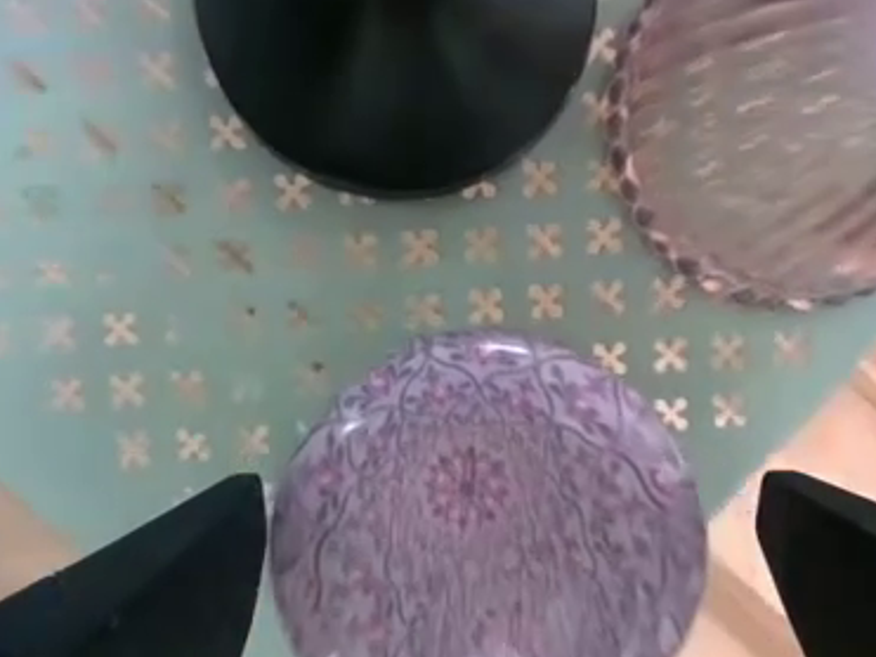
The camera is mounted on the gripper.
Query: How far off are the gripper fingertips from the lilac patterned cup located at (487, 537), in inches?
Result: The fingertips are 0.3 inches from the lilac patterned cup located at (487, 537).
